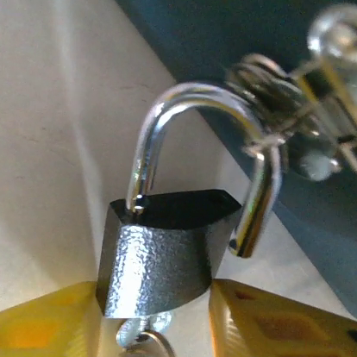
How far should the fingers shift up or down, in the wrist frame, to be in line with the padlock at pixel (155,255)? Tell me briefly.
Answer:
About 1.0 inches up.
What's the range from the camera to the padlock at pixel (155,255)? Tell me briefly.
Answer:
About 2.8 inches.
